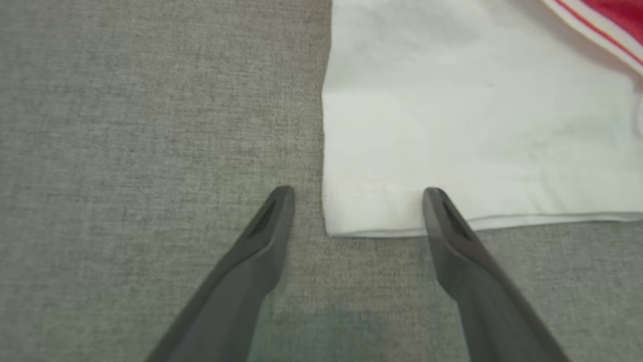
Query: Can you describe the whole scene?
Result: A white cloth lies flat on a grey woven surface, with one corner near the middle of the view. Two dark gripper fingers reach in from the bottom, one on the bare surface and one at the cloth's lower edge. In the top right there is some red material with a white and red striped edge.
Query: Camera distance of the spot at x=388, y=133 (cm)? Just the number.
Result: 11
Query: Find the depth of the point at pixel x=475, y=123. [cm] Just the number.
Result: 11
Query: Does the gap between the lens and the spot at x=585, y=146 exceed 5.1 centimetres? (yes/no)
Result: Yes
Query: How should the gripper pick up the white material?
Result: Pinch it gently at the edge or corner and lift slowly so it doesn't bunch up or slip.
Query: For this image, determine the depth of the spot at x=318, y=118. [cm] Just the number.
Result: 11
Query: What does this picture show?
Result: A gripper's two dark fingers are near the corner of a white piece of cloth lying on a grey fabric surface.
